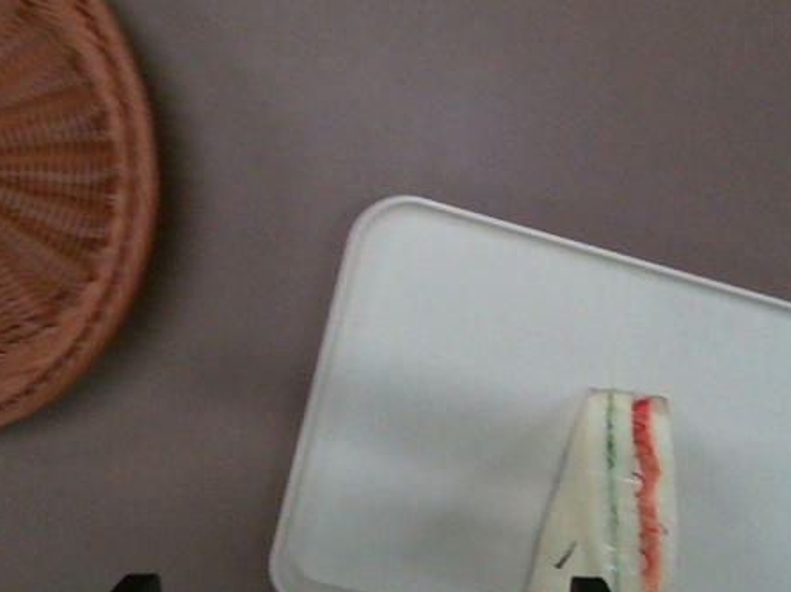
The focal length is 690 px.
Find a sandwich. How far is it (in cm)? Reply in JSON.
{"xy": [615, 527], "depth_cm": 36.6}
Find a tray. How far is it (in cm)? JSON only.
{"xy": [436, 374], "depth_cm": 41.2}
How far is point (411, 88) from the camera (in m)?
0.385
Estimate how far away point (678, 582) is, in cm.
43.6
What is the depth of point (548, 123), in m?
0.388
